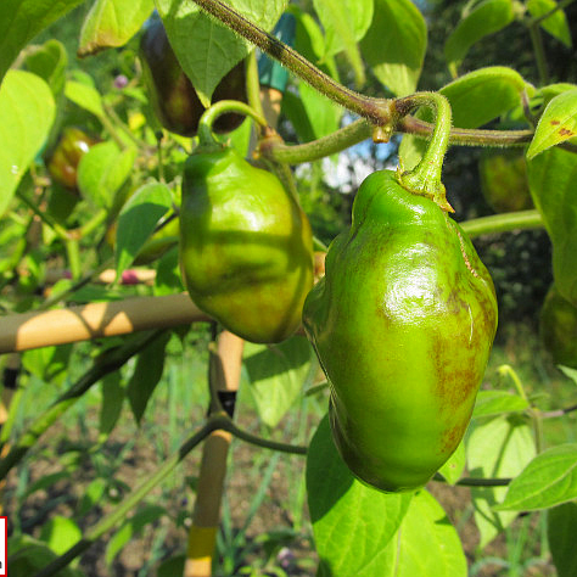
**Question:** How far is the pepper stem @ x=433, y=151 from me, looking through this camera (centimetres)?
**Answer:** 14.7 centimeters

